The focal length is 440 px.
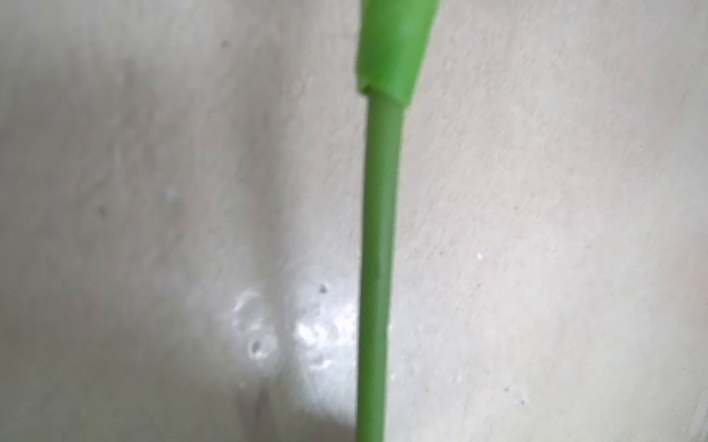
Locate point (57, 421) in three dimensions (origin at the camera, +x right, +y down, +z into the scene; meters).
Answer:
(-0.042, 0.027, 0.064)

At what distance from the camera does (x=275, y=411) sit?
0.267 ft

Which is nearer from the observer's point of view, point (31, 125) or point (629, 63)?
point (31, 125)

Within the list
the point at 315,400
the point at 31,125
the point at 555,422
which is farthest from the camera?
the point at 555,422

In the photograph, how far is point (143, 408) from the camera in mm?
70

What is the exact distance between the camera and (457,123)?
0.301 ft

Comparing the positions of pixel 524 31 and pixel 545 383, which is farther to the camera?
pixel 545 383

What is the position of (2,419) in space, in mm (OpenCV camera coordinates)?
(-48, 25, 61)

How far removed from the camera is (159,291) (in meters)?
0.068

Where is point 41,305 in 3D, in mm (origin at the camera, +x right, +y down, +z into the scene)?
(-42, 11, 61)

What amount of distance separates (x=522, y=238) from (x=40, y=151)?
0.322ft

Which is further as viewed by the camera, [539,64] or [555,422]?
[555,422]

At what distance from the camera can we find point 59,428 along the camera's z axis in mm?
64

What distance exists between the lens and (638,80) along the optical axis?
12.4 cm

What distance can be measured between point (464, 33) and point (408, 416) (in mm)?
79

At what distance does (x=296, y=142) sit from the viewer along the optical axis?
74 mm

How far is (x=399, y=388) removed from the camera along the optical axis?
9.6cm

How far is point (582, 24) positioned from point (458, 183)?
52mm

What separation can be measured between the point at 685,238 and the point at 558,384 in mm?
79

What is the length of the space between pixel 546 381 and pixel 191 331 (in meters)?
0.104

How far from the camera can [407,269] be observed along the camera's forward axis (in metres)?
0.091

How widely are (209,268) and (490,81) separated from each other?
2.65 inches

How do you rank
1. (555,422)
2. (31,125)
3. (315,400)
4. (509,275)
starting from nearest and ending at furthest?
(31,125) < (315,400) < (509,275) < (555,422)
